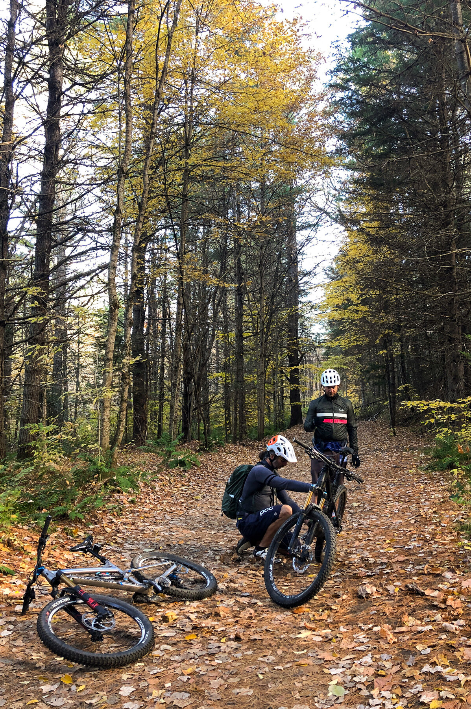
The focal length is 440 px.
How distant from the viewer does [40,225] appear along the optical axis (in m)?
10.5

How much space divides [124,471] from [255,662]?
20.9ft

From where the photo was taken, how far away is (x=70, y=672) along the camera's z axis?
3.37m

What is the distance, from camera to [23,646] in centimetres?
375

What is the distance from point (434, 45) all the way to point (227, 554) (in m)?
9.95

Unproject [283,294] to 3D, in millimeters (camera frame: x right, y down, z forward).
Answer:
(2015, -2540, 18766)

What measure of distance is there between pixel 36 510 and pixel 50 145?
824 cm

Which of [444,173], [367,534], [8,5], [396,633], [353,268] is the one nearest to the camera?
[396,633]

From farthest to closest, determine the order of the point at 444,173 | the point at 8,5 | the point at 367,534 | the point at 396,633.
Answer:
the point at 444,173, the point at 8,5, the point at 367,534, the point at 396,633

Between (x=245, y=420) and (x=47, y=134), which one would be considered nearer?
(x=47, y=134)

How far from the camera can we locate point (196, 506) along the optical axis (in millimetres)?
9406

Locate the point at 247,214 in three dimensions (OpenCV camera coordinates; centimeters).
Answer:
(49, -562, 1781)

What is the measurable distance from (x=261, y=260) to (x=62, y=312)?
8.12 m

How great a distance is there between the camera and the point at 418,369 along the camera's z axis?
57.0 feet

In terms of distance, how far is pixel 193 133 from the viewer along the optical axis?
12.8 meters

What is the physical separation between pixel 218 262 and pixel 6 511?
13.4 m

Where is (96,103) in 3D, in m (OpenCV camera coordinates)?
(-3.01, -5.46, 9.65)

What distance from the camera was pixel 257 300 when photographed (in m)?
19.8

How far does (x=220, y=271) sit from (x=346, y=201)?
6.32 meters

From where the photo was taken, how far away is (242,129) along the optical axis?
12.0 metres

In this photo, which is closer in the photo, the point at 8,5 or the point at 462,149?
the point at 8,5

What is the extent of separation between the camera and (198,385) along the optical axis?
50.3 feet

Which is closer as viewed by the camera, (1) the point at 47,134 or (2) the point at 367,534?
(2) the point at 367,534
